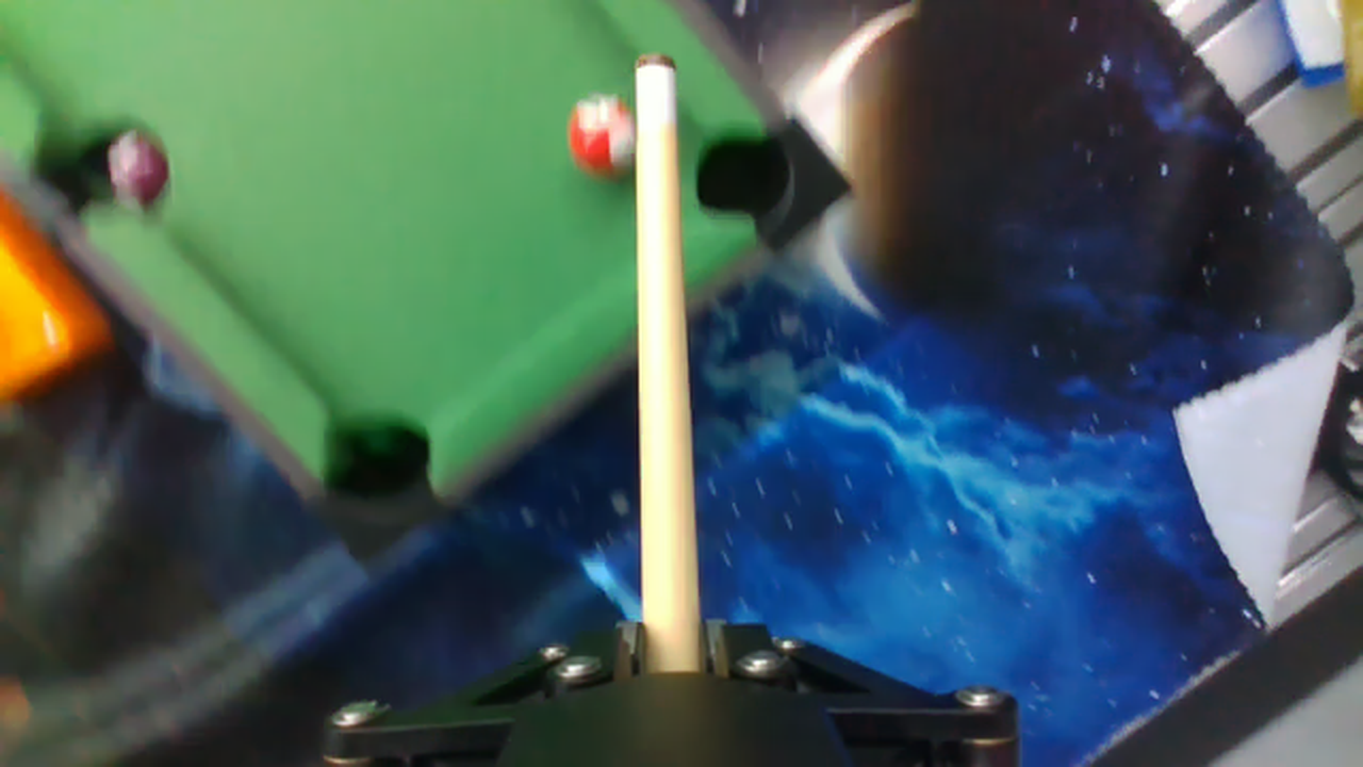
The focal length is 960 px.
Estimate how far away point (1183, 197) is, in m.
0.430
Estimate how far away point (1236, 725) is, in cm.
46.7
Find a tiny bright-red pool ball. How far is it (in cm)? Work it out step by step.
Location: (603, 120)
Opposite edges: (601, 96), (601, 175)
Size in pixels = 175 - 96 = 79 px
True size ≈ 2.7 cm
Distance = focal length · true size / size in pixels = 960 · 2.7 / 79 = 32.8 cm
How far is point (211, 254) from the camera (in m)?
0.355
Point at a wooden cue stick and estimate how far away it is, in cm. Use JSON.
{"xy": [669, 572], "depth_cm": 16.5}
